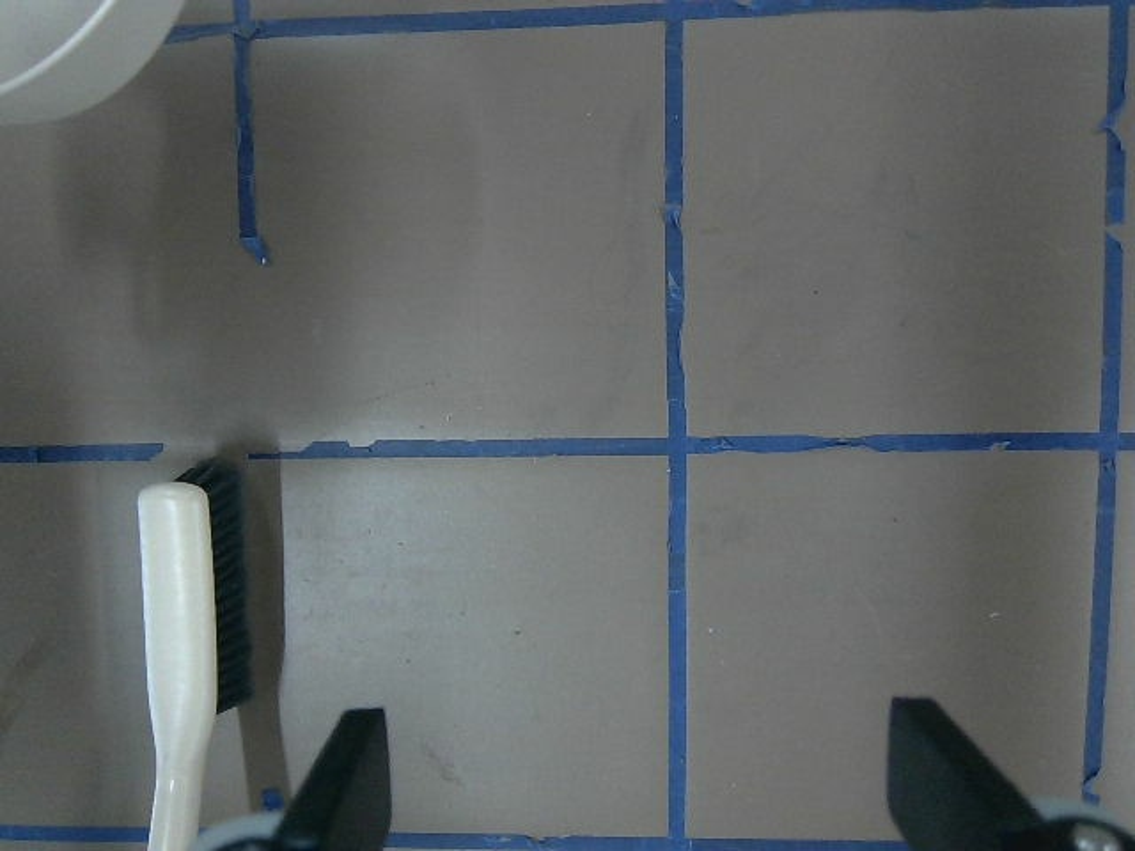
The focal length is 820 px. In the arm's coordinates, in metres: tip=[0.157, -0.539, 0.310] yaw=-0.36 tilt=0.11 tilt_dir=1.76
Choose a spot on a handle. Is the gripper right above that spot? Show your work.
Handle: at (180, 607)
Where the gripper would land: (626, 515)
Gap right in the picture ~ -0.236 m
Gap up in the picture ~ -0.039 m
Picture right, in the arm's axes = (cos(yaw), sin(yaw)) = (cos(-0.36), sin(-0.36)) = (0.936, -0.352)
Picture up, in the arm's axes = (-sin(yaw), cos(yaw)) = (0.352, 0.936)
Move = gap right * picture right + gap up * picture up = -0.236 * (0.936, -0.352) + (-0.039) * (0.352, 0.936) = (-0.235, 0.047) m
New position = tip + move = (0.157, -0.539) + (-0.235, 0.047) = (-0.078, -0.492) m
Distance to move = sqrt((-0.235)**2 + 0.047**2) = 0.240 m
Lined up (within 0.02 m)? 0.240 >= 0.02, so no
